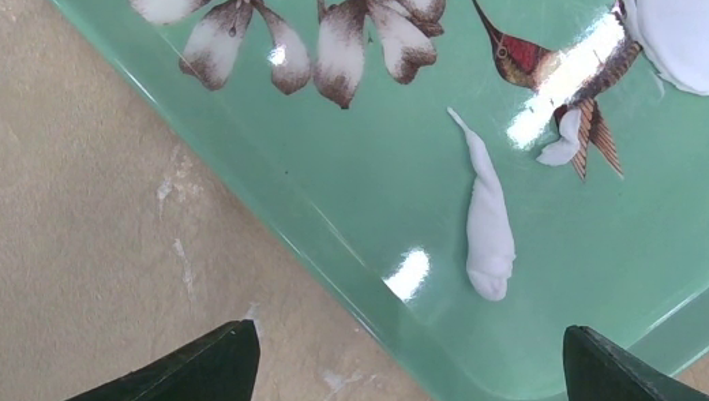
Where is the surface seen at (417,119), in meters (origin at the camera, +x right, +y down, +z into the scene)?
(0.020, -0.025, 0.184)

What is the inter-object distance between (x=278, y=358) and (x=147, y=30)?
0.112 metres

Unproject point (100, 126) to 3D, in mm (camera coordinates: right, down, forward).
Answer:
(-73, -21, 185)

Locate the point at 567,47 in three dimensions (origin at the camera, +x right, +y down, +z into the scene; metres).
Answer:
(0.067, -0.048, 0.179)

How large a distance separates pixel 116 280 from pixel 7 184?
41mm

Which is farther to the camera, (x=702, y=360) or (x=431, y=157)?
(x=702, y=360)

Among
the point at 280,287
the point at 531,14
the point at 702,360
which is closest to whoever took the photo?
the point at 531,14

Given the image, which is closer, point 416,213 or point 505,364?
point 416,213

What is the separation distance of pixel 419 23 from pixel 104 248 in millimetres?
120

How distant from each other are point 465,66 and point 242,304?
107 mm

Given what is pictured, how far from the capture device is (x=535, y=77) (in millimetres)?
181

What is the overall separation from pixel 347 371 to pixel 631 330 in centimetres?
11.1

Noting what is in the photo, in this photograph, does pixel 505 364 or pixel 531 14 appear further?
pixel 505 364

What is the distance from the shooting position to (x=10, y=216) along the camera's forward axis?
190 mm

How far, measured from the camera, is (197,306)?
202 mm

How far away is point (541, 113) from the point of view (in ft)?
0.607

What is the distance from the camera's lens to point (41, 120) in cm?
18.3

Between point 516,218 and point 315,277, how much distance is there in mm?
70

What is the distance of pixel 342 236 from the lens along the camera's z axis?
0.195 metres

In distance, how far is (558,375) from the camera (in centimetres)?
21.6

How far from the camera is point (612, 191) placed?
19.4cm

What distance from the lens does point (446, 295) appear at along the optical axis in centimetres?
20.3

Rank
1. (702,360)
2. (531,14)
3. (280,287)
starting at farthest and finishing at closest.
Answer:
(702,360)
(280,287)
(531,14)
